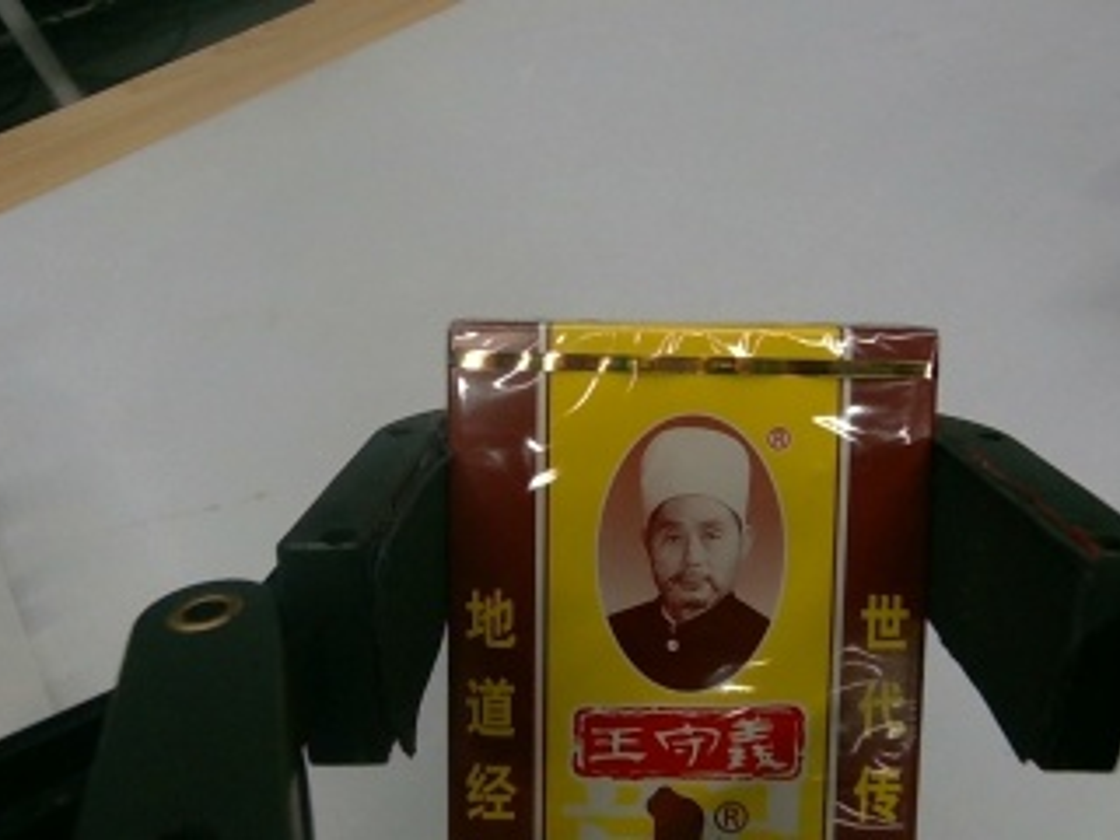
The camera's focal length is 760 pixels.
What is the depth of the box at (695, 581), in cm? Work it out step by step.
Actual size ≈ 5.5 cm
Opposite edges: (453, 581), (922, 581)
Size in pixels = 922 - 453 = 469 px
Depth = focal length × actual size / size in pixels = 760 × 5.5 / 469 = 8.9 cm
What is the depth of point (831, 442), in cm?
8.8
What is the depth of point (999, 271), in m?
0.264
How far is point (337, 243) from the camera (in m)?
0.276
